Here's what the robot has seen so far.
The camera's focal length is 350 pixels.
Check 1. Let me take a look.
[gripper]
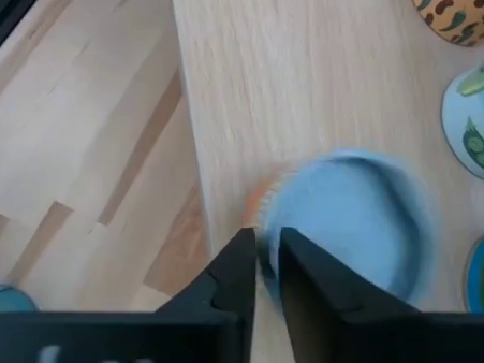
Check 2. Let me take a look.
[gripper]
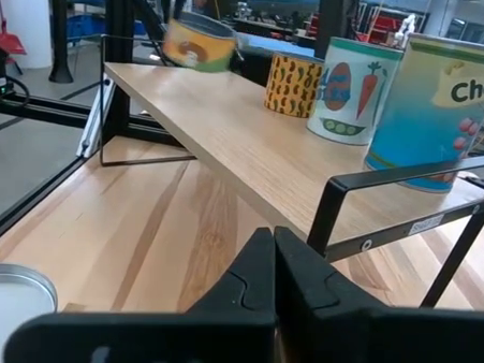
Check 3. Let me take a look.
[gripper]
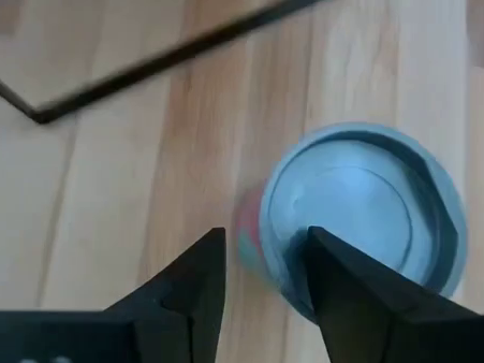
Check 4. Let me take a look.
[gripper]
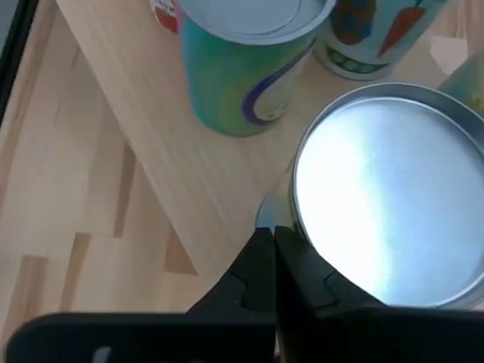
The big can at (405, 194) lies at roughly 11 cm from the camera.
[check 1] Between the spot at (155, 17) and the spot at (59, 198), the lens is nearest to the spot at (59, 198).
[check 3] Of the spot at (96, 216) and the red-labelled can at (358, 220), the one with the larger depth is the spot at (96, 216).
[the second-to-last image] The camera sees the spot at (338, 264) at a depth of 8 cm.
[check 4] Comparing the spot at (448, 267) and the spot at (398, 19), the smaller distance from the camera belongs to the spot at (448, 267).
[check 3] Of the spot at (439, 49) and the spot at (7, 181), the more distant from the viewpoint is the spot at (439, 49).
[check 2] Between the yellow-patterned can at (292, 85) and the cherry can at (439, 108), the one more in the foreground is the cherry can.
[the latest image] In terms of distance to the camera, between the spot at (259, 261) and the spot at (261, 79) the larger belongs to the spot at (261, 79).
